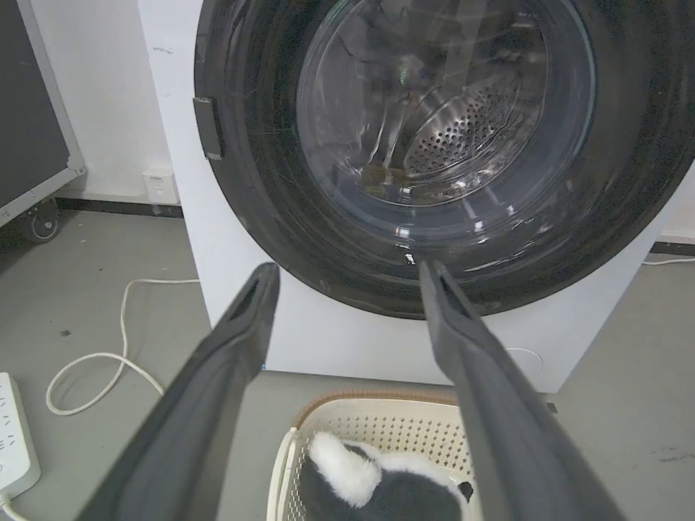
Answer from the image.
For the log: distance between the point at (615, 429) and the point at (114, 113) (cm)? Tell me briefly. Around 136.5 centimeters, point to point.
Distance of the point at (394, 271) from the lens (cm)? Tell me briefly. It's 44.7 centimeters away.
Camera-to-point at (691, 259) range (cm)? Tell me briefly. 100.8 centimeters or so.
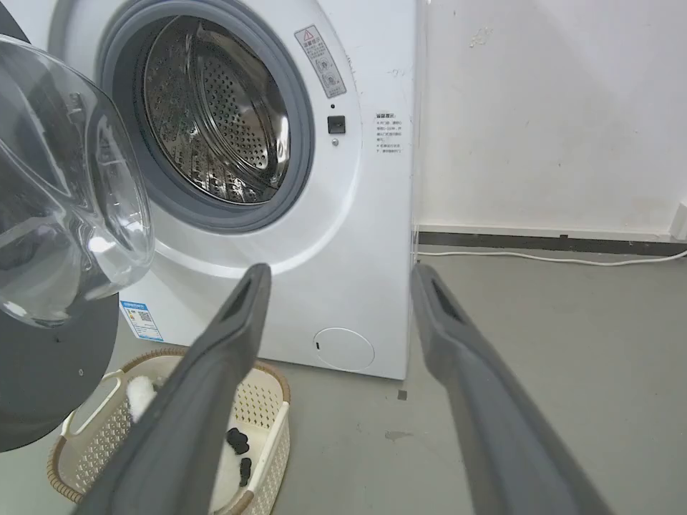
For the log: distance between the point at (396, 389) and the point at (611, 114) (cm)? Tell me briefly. Around 78.9 centimeters, point to point.
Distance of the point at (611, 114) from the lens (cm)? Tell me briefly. It's 80.9 centimeters away.
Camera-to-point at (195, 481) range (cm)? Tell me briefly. 6.1 centimeters or so.
